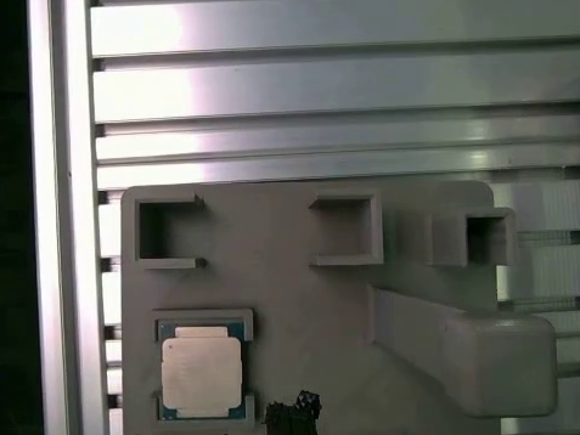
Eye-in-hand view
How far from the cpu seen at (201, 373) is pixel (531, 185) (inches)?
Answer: Roughly 8.8in in a straight line.
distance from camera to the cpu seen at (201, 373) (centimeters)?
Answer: I'd say 25.5cm.
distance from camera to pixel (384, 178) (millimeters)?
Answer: Approximately 294mm.
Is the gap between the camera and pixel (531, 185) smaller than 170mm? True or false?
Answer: false
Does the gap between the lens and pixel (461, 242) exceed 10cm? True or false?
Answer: true
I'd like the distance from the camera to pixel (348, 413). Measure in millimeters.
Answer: Maybe 275mm.
